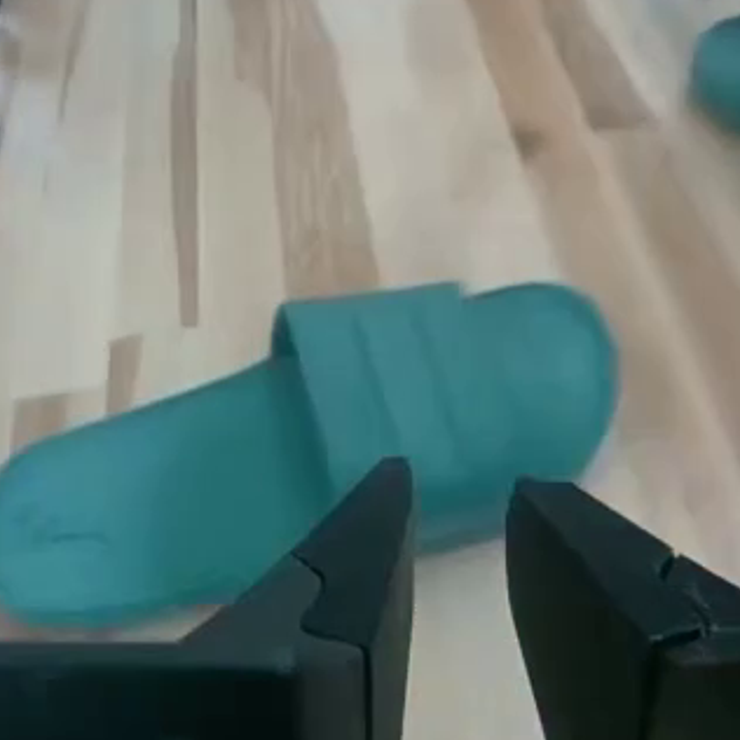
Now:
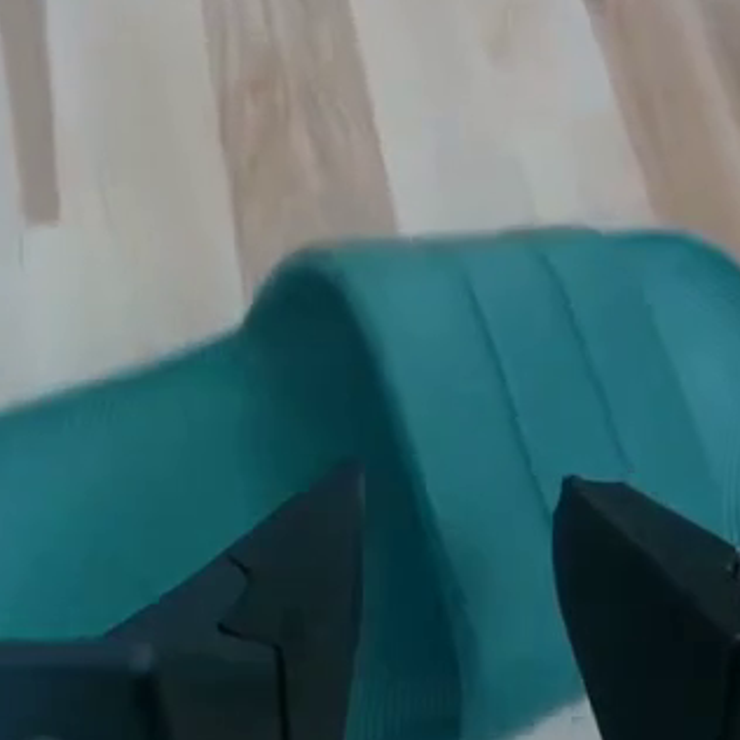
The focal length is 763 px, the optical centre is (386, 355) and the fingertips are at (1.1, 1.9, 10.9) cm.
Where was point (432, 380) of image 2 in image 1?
[330, 374]
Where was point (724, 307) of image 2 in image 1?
[568, 327]
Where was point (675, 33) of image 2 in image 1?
[587, 166]
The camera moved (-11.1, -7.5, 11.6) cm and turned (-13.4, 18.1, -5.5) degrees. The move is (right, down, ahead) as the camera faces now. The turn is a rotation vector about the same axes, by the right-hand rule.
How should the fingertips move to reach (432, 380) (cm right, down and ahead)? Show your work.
Match in image 1: (330, 374)
Lens distortion: small
Without the rotation = (330, 374) rotated by (13.4, -18.1, 5.5) degrees = (75, 168)
Shift in x = 75 - 432 = -357 px
Pixels from centre = 75 - 386 = -311 px
Depth = (focal length * move right - pixels from centre * move ahead) / shift = (763 * (-11.1) - (-311) * 11.6) / (-357) = (-8469.3 - (-3607.6)) / (-357) = -4861.7 / (-357) = 13.6 cm
Right of the camera = (x - centre x) * depth / focal length = (432 - 386) * 13.6 / 763 = 0.8 cm
Down from the camera = (y - centre y) * depth / focal length = (380 - 355) * 13.6 / 763 = 0.4 cm
Offset = (right, down, depth) - fingertips = (0.8, 0.4, 13.6) - (1.1, 1.9, 10.9) = (-0.3, -1.5, 2.7) cm
If I closed now, would that point be between the fingertips? no
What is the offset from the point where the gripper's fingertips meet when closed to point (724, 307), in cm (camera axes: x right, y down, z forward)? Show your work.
Match in image 1: (568, 327)
Lens distortion: small
Without the rotation = (568, 327) rotated by (13.4, -18.1, 5.5) degrees = (335, 152)
Shift in x = 335 - 724 = -389 px
Pixels from centre = 335 - 386 = -51 px
Depth = (focal length * move right - pixels from centre * move ahead) / shift = (763 * (-11.1) - (-51) * 11.6) / (-389) = (-8469.3 - (-591.6)) / (-389) = -7877.7 / (-389) = 20.3 cm
Right of the camera = (x - centre x) * depth / focal length = (724 - 386) * 20.3 / 763 = 9.0 cm
Down from the camera = (y - centre y) * depth / focal length = (307 - 355) * 20.3 / 763 = -1.3 cm
Offset = (right, down, depth) - fingertips = (9.0, -1.3, 20.3) - (1.1, 1.9, 10.9) = (7.9, -3.2, 9.4) cm
If I closed now, would that point be between the fingertips? no
